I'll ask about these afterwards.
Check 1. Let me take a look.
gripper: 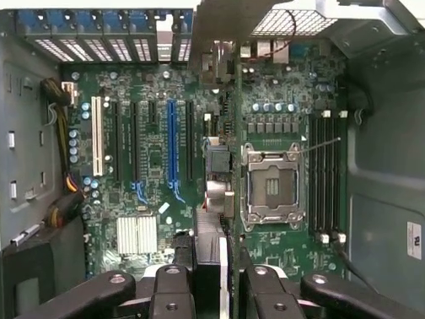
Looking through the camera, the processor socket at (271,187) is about 0.392 m away.
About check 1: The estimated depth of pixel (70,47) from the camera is 0.289 m.
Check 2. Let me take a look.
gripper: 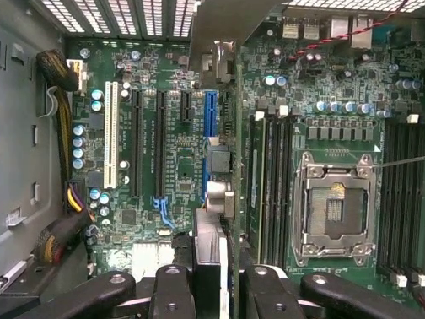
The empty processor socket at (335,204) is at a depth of 0.304 m.
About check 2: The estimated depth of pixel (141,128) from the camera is 0.276 m.
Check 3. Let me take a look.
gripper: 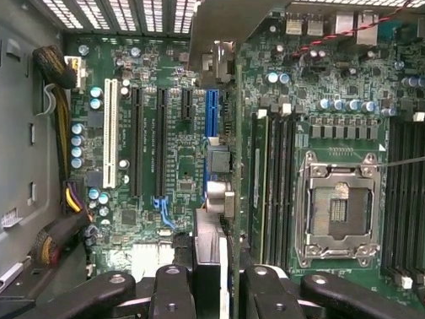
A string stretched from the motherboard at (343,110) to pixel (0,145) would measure 0.261 m.
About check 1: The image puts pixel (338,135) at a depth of 0.400 m.
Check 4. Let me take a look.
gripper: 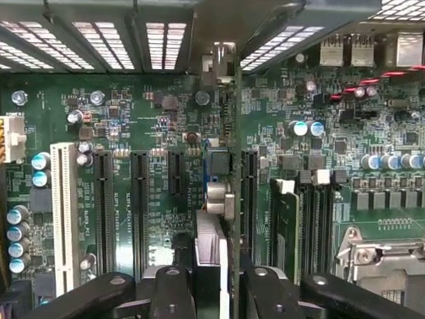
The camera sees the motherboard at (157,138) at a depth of 0.186 m.
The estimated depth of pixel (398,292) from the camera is 0.218 m.
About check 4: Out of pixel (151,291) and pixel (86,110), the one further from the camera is pixel (86,110).
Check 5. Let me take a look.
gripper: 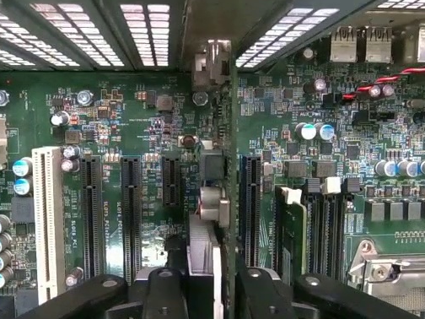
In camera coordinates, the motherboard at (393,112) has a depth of 0.173 m.
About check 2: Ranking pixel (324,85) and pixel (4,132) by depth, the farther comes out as pixel (324,85).
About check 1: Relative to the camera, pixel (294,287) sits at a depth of 0.111 m.
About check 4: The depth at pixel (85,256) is 0.184 m.
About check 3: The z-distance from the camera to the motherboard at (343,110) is 0.294 m.
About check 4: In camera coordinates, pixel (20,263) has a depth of 0.174 m.
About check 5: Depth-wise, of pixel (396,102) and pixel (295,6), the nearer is pixel (295,6).
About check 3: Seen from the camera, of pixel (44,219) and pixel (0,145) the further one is pixel (44,219).
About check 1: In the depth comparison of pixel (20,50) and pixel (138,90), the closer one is pixel (20,50).
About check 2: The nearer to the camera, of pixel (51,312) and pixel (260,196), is pixel (51,312).
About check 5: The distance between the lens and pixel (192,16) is 0.083 m.
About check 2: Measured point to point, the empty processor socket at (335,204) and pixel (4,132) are 0.264 m apart.
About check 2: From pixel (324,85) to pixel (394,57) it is 0.071 m.
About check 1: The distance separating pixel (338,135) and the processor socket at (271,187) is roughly 0.101 m.
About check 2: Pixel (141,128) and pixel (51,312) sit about 0.203 m from each other.
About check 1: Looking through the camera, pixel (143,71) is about 0.365 m away.
